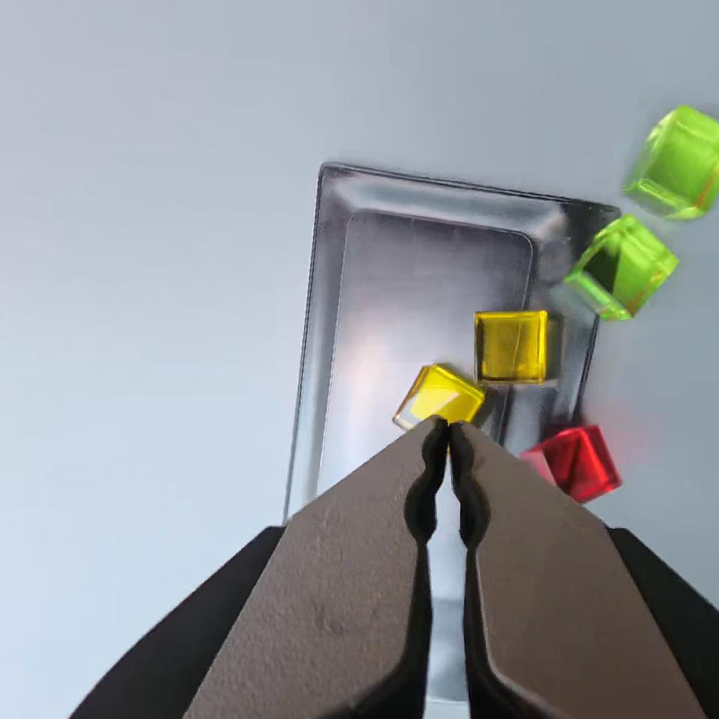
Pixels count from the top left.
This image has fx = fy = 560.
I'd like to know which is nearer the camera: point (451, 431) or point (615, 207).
point (451, 431)
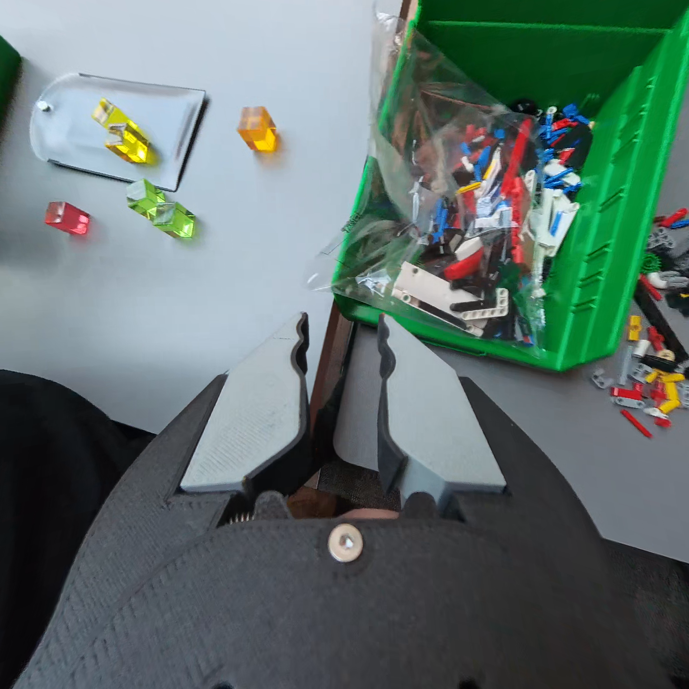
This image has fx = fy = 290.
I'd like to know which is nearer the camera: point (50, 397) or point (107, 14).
point (50, 397)
